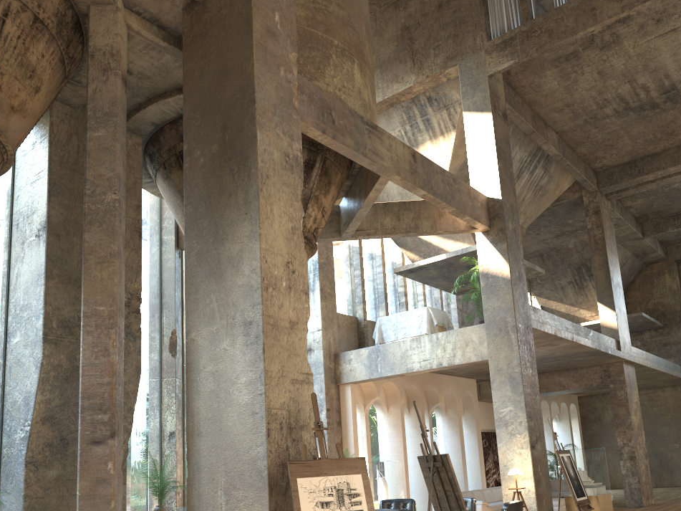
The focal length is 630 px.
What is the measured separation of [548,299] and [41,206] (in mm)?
20381

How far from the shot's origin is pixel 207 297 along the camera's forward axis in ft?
19.7

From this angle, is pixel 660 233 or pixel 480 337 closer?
pixel 480 337

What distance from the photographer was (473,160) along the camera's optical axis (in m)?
12.6

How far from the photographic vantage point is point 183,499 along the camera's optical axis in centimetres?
1075

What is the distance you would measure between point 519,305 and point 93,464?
8237 mm

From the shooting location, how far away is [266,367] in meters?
5.32

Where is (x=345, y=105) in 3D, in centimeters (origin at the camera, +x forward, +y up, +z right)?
(902, 203, 7)

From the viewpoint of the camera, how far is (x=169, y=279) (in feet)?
38.3

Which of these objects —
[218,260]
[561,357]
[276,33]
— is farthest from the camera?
[561,357]

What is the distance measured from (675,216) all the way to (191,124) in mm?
20064

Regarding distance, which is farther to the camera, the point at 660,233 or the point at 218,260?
the point at 660,233

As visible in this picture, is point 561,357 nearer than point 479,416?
Yes

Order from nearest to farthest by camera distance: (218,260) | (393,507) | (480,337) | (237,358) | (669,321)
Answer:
(237,358) < (218,260) < (393,507) < (480,337) < (669,321)

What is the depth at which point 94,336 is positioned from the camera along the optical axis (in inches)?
231

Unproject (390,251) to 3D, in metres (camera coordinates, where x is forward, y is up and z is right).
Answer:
(56.60, 0.27, 4.47)

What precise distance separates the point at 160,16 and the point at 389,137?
3725 millimetres

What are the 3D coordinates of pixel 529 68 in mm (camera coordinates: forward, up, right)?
(13705, 3838, 3933)

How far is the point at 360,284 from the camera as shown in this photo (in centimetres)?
1562

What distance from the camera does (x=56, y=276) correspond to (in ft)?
25.8

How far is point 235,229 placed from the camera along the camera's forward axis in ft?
19.5

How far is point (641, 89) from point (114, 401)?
533 inches

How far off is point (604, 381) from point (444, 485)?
12.3 m
